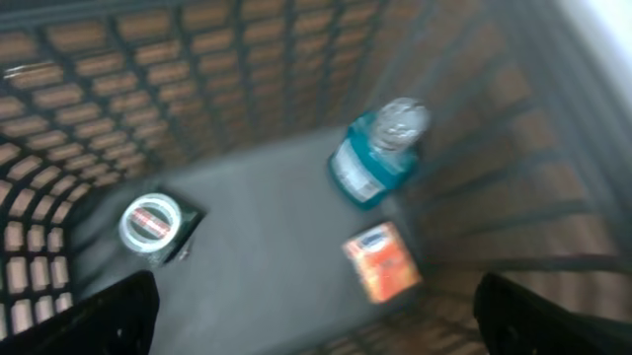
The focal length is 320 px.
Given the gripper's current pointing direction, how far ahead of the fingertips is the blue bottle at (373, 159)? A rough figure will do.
approximately 18 cm
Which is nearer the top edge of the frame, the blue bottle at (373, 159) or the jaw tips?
the blue bottle at (373, 159)
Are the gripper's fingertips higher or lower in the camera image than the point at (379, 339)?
higher
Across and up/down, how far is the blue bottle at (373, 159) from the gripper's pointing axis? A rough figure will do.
right by 5 cm, then down by 3 cm
